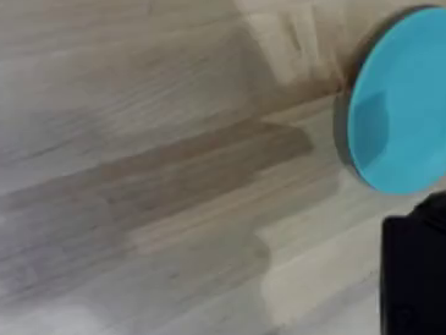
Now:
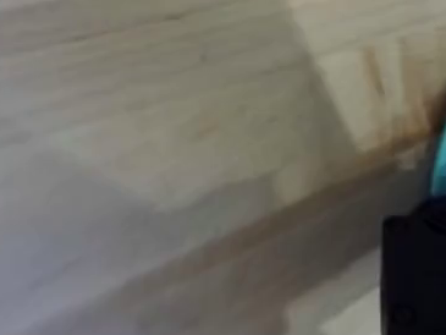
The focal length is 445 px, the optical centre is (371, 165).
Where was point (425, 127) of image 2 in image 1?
[340, 80]
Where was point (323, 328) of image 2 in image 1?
[258, 234]
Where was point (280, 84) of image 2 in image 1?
[212, 34]
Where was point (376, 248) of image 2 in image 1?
[303, 175]
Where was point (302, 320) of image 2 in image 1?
[239, 224]
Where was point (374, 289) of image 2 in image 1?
[304, 210]
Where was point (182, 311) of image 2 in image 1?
[140, 195]
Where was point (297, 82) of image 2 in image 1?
[225, 33]
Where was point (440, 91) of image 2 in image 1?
[353, 51]
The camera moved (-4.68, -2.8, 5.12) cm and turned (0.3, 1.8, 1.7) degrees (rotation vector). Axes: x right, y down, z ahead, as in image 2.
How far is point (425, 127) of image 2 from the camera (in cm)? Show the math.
Same point in image 1: (340, 80)
Lens distortion: small
With the camera's turn undone = (340, 80) rotated by (-0.3, -1.8, -1.7) degrees = (323, 83)
Shift in x = 323 − 425 = -102 px
Pixels from centre = 323 − 371 = -48 px
Depth = (focal length × move right − pixels from centre × move ahead) / shift = (445 × (-4.68) − (-48) × 5.12) / (-102) = (-2082.6 − (-245.76)) / (-102) = -1836.84 / (-102) = 18.0 cm
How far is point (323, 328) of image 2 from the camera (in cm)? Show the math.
Same point in image 1: (258, 234)
Lens distortion: small
With the camera's turn undone = (258, 234) rotated by (-0.3, -1.8, -1.7) degrees = (245, 241)
Shift in y = 241 − 328 = -87 px
Pixels from centre = 241 − 165 = 76 px
Depth = (focal length × move down − pixels from centre × move ahead) / shift = (445 × (-2.8) − 76 × 5.12) / (-87) = (-1246 − 389.12) / (-87) = -1635.12 / (-87) = 18.8 cm
